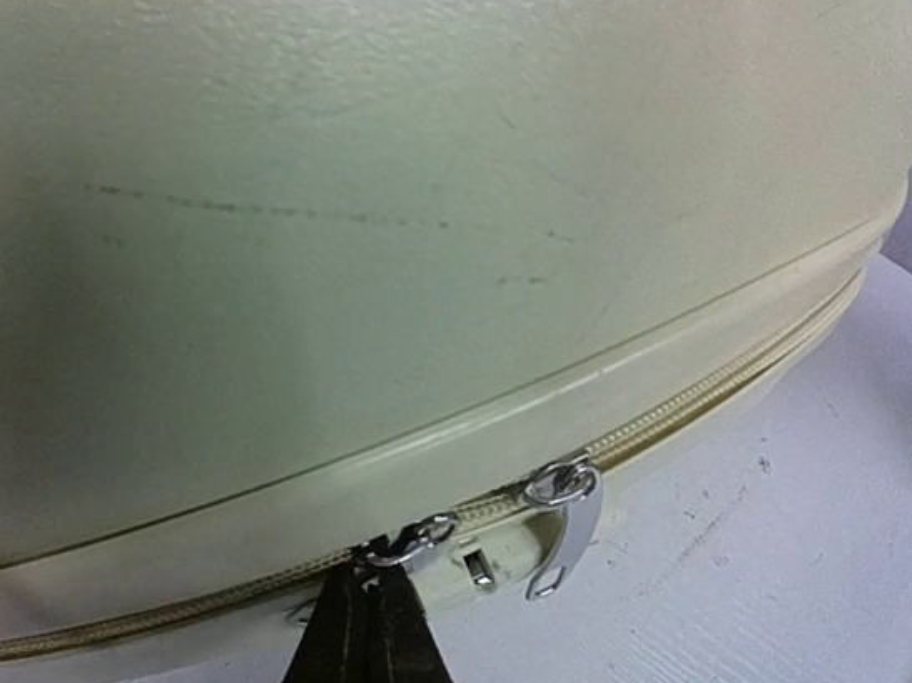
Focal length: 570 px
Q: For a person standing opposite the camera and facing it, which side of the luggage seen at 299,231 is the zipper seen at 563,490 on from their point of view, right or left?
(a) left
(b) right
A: a
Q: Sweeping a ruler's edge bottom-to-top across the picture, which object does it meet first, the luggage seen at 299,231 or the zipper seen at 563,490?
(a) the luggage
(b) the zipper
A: b
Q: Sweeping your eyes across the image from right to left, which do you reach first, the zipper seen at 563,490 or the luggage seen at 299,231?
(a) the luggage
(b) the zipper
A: b
